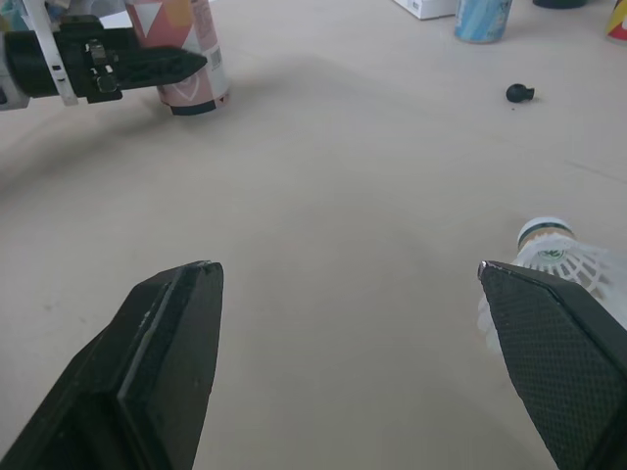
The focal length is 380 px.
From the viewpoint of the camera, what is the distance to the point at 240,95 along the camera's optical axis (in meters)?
0.36

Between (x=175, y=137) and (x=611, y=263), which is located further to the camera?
(x=175, y=137)

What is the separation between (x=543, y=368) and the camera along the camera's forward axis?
74 millimetres

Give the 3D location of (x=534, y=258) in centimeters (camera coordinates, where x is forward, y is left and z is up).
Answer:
(17.2, -10.0, -1.0)

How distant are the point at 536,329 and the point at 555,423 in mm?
17

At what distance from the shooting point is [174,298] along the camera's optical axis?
0.229 ft

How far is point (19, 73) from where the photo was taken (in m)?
0.27

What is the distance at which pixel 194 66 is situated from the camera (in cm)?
30.7

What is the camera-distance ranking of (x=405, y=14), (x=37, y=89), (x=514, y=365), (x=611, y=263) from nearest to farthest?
(x=514, y=365) < (x=611, y=263) < (x=37, y=89) < (x=405, y=14)

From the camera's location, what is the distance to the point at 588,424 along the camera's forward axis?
62 millimetres

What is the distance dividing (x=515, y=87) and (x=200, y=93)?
0.26 meters

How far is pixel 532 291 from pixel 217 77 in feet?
1.06

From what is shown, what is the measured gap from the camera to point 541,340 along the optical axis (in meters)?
0.07

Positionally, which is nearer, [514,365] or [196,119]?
[514,365]

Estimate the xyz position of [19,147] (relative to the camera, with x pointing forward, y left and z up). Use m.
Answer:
(0.331, 0.257, 0.079)

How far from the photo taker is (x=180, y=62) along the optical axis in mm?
299

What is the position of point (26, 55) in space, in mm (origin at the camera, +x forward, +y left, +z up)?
(266, 201, 128)

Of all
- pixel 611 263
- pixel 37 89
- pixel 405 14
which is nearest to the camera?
pixel 611 263

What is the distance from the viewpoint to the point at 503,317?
0.09 m

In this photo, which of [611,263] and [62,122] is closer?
[611,263]

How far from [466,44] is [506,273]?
0.40m

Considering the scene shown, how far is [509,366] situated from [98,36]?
0.33m

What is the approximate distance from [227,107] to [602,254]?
301 mm
